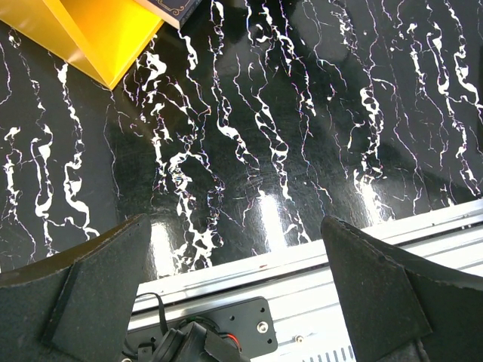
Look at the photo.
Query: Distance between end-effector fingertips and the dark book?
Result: About 0.365 m
